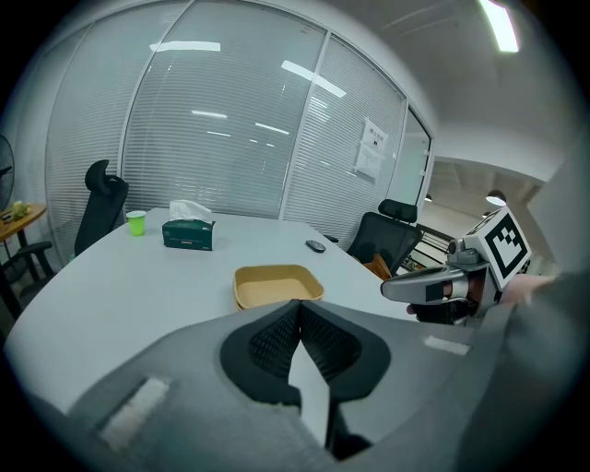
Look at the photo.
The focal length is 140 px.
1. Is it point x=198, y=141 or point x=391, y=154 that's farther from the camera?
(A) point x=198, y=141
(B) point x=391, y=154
B
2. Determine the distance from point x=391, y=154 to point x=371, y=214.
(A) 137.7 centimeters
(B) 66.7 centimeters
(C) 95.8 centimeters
B
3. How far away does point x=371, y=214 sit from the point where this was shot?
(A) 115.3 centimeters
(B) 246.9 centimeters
A
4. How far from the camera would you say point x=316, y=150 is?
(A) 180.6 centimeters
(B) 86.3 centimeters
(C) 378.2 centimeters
B
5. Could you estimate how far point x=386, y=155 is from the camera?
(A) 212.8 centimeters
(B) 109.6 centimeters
B
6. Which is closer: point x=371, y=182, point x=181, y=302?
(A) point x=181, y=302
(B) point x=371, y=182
A
